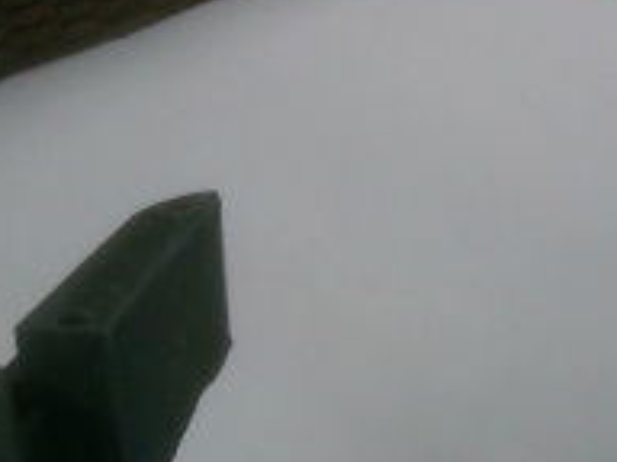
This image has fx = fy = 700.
farther one between pixel 27,72 and pixel 43,142: pixel 27,72
pixel 605,460 vs pixel 178,8 nearer: pixel 605,460
measured depth of pixel 525,293 (meters): 0.237
